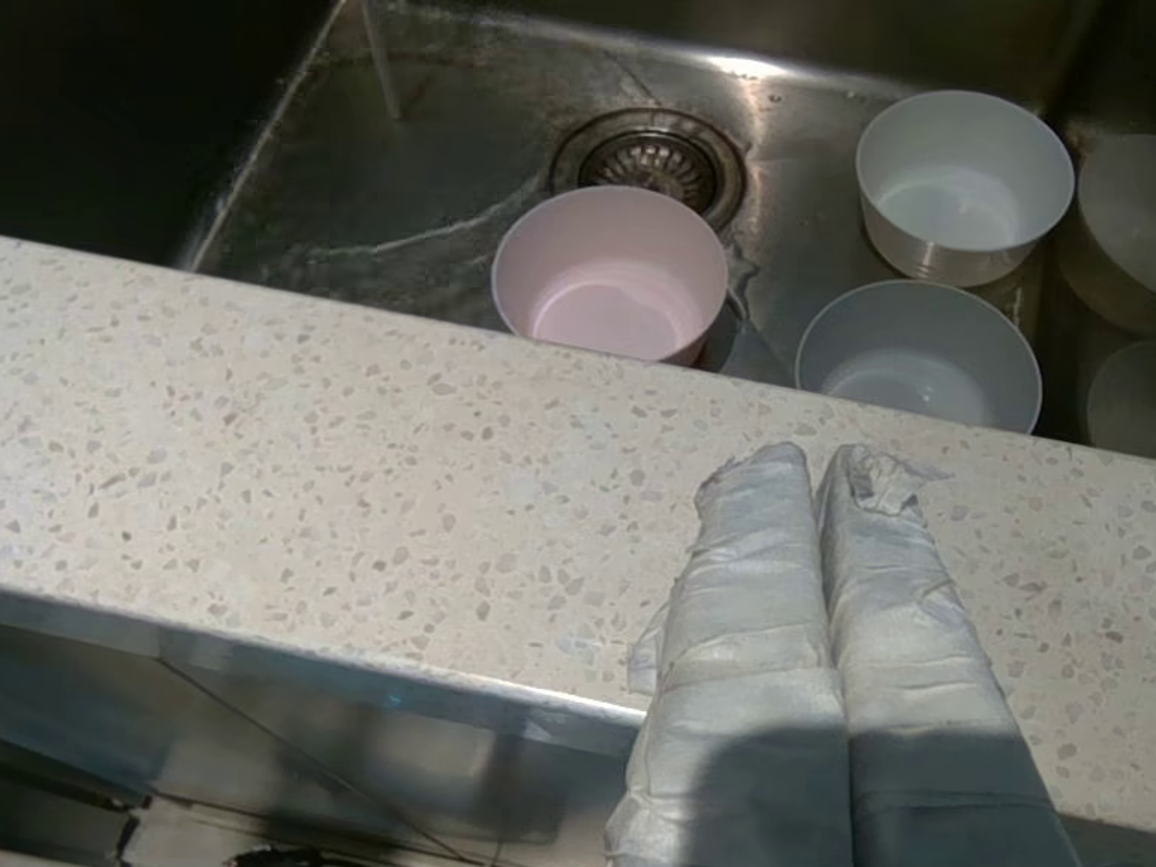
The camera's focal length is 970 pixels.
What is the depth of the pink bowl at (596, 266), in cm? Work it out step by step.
Actual span ≈ 13.3 cm
Endpoints: (499, 247), (725, 291)
Span in the image = sqrt((725 - 499)^2 + (291 - 247)^2) = 230 px
Distance = focal length * actual span / span in the image = 970 * 13.3 / 230 = 56.1 cm
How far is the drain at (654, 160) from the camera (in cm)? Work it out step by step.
Actual span ≈ 11.8 cm
Endpoints: (566, 141), (743, 179)
Span in the image = sqrt((743 - 566)^2 + (179 - 141)^2) = 181 px
Distance = focal length * actual span / span in the image = 970 * 11.8 / 181 = 63.2 cm
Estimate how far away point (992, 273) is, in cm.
56.8
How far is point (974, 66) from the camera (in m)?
0.614
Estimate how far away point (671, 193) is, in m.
0.610
